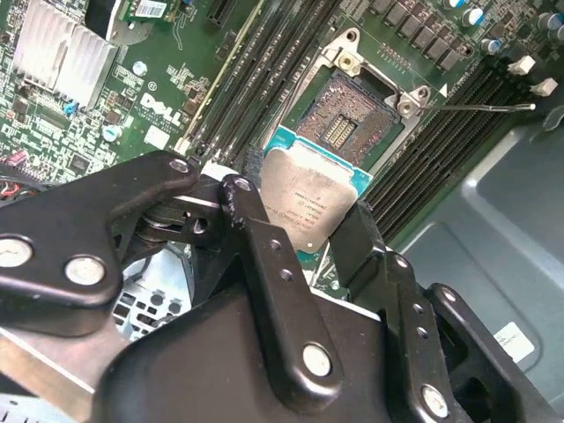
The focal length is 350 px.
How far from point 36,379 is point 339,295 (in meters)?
0.251

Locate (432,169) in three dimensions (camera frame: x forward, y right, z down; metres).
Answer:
(0.232, 0.101, -0.027)

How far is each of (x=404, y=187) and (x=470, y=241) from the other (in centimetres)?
5.4

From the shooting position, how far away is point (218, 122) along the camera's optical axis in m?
0.217

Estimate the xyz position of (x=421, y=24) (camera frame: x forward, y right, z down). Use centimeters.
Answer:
(19.5, 7.9, -10.5)

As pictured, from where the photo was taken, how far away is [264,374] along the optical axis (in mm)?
62

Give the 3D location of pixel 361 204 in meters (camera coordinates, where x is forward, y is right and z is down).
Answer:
(0.147, 0.034, -0.002)

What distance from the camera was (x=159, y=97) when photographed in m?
0.214

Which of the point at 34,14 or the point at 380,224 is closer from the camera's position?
the point at 34,14

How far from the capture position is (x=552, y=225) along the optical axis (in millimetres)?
172

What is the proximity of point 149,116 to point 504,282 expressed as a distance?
22.3cm

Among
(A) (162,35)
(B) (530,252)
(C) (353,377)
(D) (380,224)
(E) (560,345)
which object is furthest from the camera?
(D) (380,224)

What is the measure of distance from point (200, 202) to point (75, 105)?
16.2 centimetres

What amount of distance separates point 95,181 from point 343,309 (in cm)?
6.7

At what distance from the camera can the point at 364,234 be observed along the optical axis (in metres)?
0.132

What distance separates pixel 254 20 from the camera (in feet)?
0.633

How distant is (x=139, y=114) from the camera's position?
0.218m

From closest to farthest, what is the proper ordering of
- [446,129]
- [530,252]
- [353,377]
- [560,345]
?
[353,377] → [560,345] → [530,252] → [446,129]

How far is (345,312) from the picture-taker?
88mm

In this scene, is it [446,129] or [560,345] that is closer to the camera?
[560,345]

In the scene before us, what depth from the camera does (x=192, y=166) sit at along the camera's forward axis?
0.349 ft

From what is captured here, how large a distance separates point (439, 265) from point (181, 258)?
172mm

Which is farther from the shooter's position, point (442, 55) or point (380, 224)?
point (380, 224)
